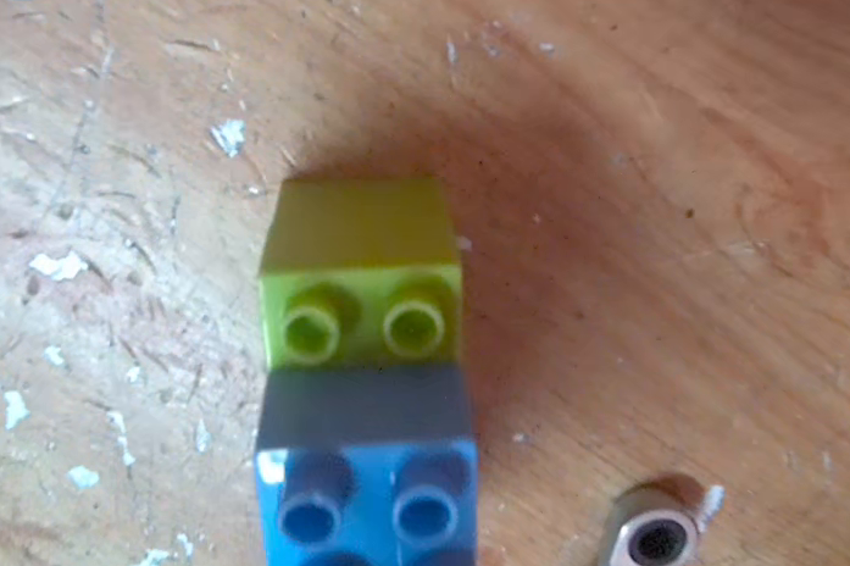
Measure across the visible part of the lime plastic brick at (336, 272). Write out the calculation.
Actual size ~ 3.0 cm
Edges: (259, 276), (458, 267)
Size in pixels = sqrt((458 - 259)**2 + (276 - 267)**2) = 199 px
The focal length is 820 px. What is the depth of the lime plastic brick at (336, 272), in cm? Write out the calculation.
Depth = focal length * actual size / size in pixels = 820 * 3.0 / 199 = 12.4 cm
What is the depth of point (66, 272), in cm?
16.8
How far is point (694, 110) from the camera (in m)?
0.156
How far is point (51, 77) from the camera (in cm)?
15.3
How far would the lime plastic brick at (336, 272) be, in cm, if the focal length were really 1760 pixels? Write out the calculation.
Depth = focal length * actual size / size in pixels = 1760 * 3.0 / 199 = 26.5 cm
